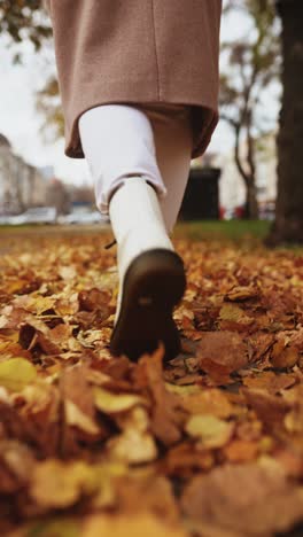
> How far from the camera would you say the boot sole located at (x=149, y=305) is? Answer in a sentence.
Measured from the camera, the boot sole located at (x=149, y=305) is 1.4 metres away.
